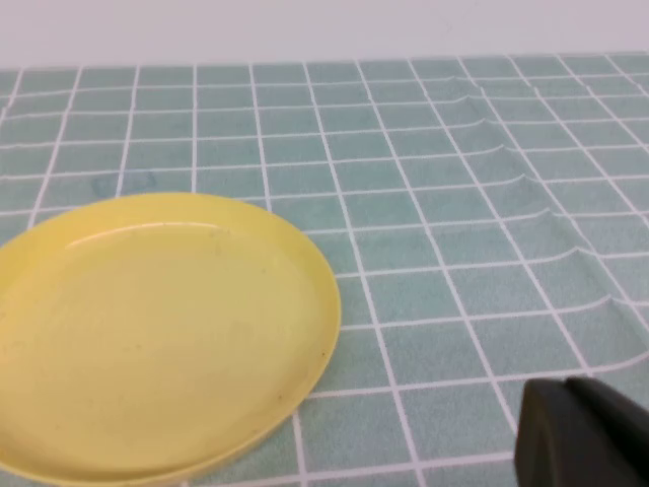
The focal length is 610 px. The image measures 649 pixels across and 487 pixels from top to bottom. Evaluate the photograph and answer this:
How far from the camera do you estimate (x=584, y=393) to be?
104mm

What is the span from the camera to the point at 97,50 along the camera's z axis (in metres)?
0.491

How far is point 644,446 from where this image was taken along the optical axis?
0.284ft

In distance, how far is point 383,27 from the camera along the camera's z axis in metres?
0.510

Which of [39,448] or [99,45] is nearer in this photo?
[39,448]

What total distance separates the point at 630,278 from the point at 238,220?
0.729 ft

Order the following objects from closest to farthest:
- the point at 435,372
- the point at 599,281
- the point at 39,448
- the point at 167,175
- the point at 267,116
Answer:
the point at 39,448 → the point at 435,372 → the point at 599,281 → the point at 167,175 → the point at 267,116

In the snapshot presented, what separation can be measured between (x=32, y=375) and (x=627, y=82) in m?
0.504

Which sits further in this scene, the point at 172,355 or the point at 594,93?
the point at 594,93

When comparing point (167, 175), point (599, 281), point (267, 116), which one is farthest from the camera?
point (267, 116)

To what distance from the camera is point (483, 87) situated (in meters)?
0.504

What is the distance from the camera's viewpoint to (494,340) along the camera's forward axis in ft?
0.998

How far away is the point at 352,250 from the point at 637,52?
394mm

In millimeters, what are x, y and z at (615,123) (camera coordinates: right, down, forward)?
(228, -98, 473)

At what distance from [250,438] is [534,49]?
451 millimetres

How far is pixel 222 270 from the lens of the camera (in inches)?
13.06

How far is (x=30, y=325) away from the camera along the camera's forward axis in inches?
11.76

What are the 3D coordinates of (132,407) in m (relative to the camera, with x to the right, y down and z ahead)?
(-0.080, 0.068, 0.267)

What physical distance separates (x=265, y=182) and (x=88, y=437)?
19.3 cm

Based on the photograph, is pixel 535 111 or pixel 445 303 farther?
pixel 535 111

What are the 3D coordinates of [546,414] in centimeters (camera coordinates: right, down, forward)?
(3.6, 2.6, 9.7)

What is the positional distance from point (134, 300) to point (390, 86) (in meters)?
0.286

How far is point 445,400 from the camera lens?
0.908 feet
